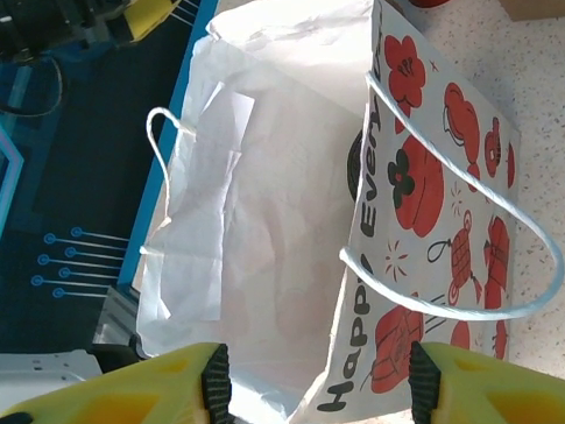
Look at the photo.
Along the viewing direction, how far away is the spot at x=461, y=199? Close to 283 millimetres.
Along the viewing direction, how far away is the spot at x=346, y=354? Close to 182 millimetres.
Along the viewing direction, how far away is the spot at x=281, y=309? Close to 336 millimetres.
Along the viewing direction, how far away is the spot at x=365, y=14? Close to 234 millimetres.
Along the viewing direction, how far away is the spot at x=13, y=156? Close to 733 millimetres.
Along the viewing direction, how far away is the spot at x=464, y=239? Close to 287 millimetres.
